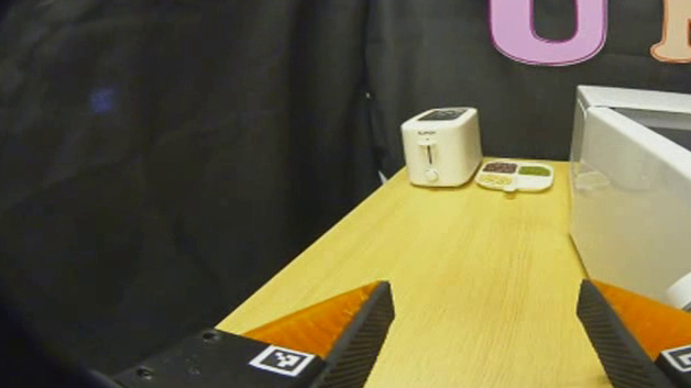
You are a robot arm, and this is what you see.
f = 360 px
Operator: Work out how far the spot at pixel [504, 65] is from the worktop at pixel [461, 286].
Robot: Roughly 22.3 in in a straight line.
Operator: Work out how far the spot at pixel [672, 232] is from the spot at pixel [518, 308].
Robot: Roughly 8.4 in in a straight line.
Operator: Work out how far the spot at pixel [214, 132] is from the spot at pixel [549, 212].
Robot: Roughly 25.1 in in a straight line.
Operator: Work out how far the spot at pixel [408, 137] is from the spot at pixel [182, 208].
Robot: Roughly 18.5 in in a straight line.
Operator: Distance from camera: which is greater, the spot at pixel [672, 232] or the spot at pixel [182, 208]?
Robot: That would be the spot at pixel [182, 208].
Operator: Guess how far the worktop at pixel [461, 286] is from the lens.
Robot: Somewhere near 15.8 in.
Operator: closer one? the spot at pixel [549, 212] / the spot at pixel [408, 137]
Robot: Looks like the spot at pixel [549, 212].
Operator: Depth order question: does the spot at pixel [518, 308] come after the spot at pixel [214, 132] going away from the camera?
Robot: No
